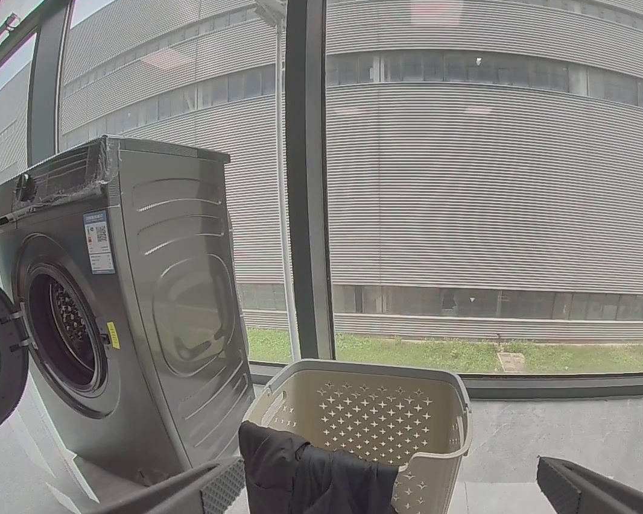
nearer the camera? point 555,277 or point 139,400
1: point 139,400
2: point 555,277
1: point 139,400
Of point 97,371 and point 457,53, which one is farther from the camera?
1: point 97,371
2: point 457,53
2: point 457,53
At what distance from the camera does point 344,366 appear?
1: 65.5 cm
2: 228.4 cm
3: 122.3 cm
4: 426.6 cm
1: 65.5 cm
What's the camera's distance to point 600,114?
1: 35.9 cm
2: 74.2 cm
2: 74.2 cm
